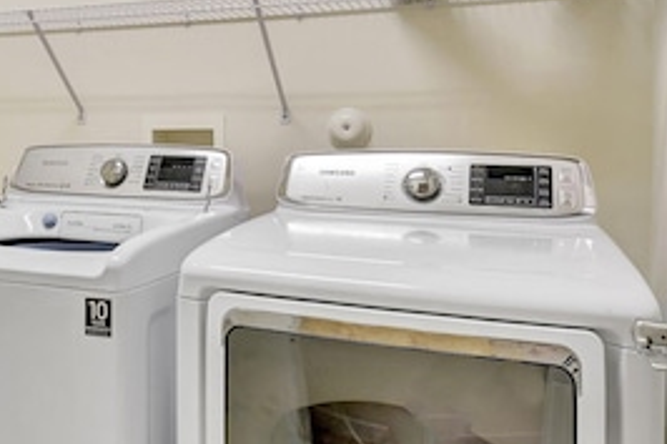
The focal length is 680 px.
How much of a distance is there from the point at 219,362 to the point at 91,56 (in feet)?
4.36

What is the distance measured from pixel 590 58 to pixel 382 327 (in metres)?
1.09

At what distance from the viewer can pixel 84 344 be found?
1.11m

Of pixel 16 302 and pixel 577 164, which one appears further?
pixel 577 164

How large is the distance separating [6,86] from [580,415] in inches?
75.7

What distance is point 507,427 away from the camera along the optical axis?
3.71 ft

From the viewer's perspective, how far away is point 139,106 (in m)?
2.03

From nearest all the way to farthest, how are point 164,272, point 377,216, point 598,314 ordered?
point 598,314 < point 164,272 < point 377,216

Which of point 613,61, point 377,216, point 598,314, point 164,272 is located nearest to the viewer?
point 598,314

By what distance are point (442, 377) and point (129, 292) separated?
20.4 inches

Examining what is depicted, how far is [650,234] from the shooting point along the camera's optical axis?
1.80m

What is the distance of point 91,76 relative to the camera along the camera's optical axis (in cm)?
205

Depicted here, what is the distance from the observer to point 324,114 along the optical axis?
1.94 metres

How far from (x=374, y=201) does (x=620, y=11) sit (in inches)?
30.9

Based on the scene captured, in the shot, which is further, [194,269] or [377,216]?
[377,216]

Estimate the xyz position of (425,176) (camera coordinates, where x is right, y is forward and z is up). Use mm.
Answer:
(172, 1532, 98)

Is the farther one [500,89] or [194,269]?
[500,89]

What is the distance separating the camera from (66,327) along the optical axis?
3.64ft

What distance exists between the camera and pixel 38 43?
2.09 metres

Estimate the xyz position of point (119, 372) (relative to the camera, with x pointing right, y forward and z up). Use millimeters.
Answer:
(-366, 1110, -255)

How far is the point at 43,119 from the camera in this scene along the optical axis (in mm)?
2087

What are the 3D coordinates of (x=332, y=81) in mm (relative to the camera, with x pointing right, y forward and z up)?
(-23, 1932, 391)

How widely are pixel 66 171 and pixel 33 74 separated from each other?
0.55 m
